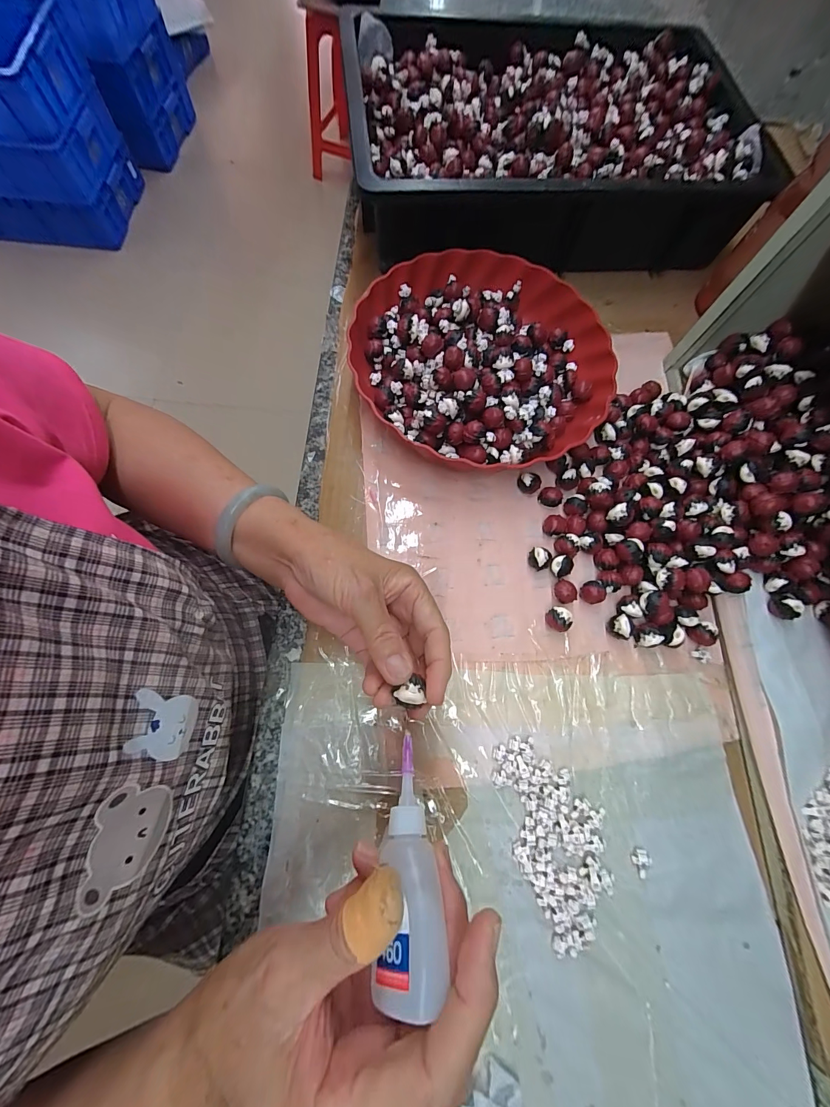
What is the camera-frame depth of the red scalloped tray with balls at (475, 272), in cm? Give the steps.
Edges: (347, 362), (618, 364)
Real span parallel to the image plane ≈ 26.2 cm
Span in the image = √((618 - 347)² + (364 - 362)²) = 271 px
Focal length ≈ 370 px
Distance from the camera = focal length · real span / span in the image = 370 · 26.2 / 271 = 35.8 cm
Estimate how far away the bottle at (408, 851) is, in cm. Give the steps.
Edges: (408, 732), (408, 1025)
Real span parallel to the image plane ≈ 12.6 cm
Span in the image = 1025 - 732 = 293 px
Distance from the camera = focal length · real span / span in the image = 370 · 12.6 / 293 = 15.9 cm
